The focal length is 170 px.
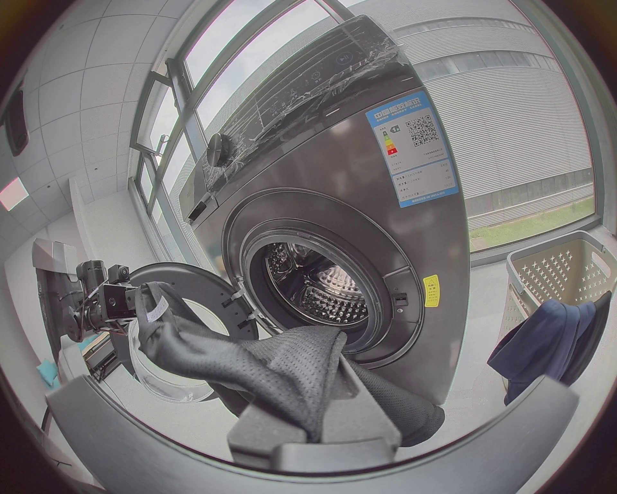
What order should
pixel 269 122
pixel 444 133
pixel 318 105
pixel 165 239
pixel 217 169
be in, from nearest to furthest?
pixel 444 133 → pixel 318 105 → pixel 269 122 → pixel 217 169 → pixel 165 239

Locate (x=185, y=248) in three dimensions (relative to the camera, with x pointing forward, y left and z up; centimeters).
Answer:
(227.2, 195.8, -3.6)

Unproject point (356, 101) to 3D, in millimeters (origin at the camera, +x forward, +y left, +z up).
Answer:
(139, -50, 154)

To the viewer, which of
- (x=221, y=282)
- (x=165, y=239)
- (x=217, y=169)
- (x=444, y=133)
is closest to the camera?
(x=444, y=133)

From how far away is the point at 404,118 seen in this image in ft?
0.42

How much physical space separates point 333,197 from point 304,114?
0.11 metres

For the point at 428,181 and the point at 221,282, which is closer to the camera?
the point at 428,181

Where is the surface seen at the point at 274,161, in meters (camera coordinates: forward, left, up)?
(0.216, 0.048, 0.119)

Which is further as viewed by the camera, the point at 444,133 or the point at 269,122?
the point at 269,122

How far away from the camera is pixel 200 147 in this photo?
1.22 metres

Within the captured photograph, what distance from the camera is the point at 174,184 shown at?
186.3cm

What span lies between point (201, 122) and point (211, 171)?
5.450ft

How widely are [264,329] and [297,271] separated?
0.28m

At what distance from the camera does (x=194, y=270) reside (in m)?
0.38

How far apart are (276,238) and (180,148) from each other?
219.9 cm

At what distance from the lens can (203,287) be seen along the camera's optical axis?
379mm

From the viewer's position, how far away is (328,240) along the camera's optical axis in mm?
246

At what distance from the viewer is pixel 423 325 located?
8.54 inches

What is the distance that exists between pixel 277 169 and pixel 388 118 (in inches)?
6.06

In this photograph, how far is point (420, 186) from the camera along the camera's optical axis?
0.15 m

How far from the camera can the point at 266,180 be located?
239 millimetres

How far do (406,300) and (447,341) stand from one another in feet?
0.39

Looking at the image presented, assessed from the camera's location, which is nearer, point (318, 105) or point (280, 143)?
point (318, 105)
